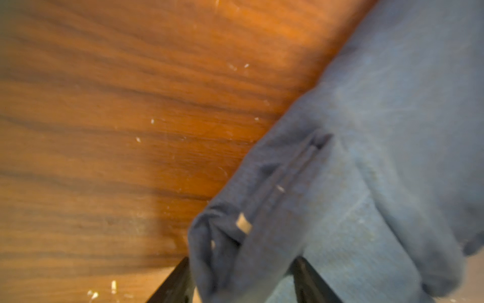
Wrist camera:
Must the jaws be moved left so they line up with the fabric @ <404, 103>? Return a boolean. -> false
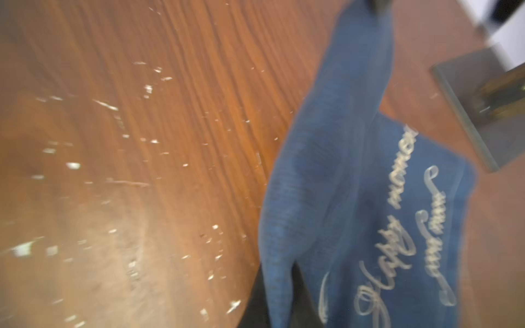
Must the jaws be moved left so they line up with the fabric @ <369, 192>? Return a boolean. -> false
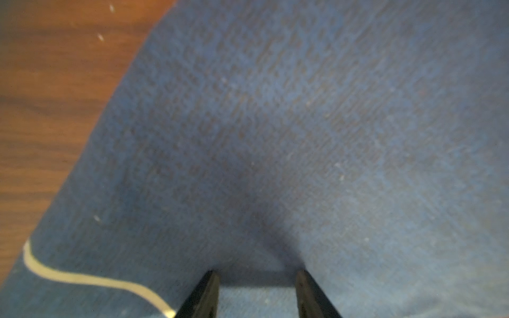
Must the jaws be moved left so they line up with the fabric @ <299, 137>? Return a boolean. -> false
